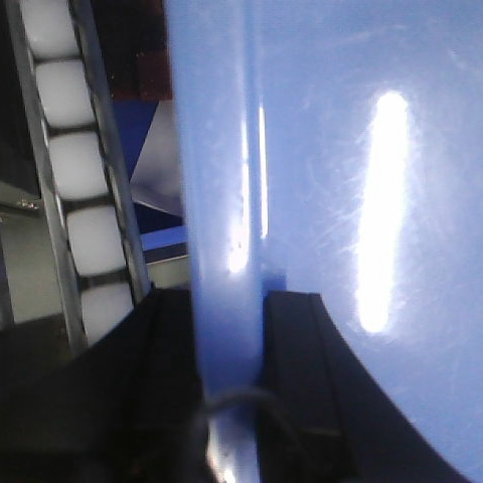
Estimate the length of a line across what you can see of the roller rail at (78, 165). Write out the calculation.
Actual span ≈ 3.6 cm
Endpoints: (40, 173), (122, 157)
Span in pixels = sqrt((122 - 40)^2 + (173 - 157)^2) = 84 px
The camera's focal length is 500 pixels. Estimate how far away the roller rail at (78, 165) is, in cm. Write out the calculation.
Depth = focal length * actual span / span in pixels = 500 * 3.6 / 84 = 21.4 cm
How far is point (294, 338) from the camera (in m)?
0.090
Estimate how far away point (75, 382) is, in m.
0.073
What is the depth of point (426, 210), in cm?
14.5
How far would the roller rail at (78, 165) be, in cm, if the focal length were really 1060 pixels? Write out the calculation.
Depth = focal length * actual span / span in pixels = 1060 * 3.6 / 84 = 45.4 cm
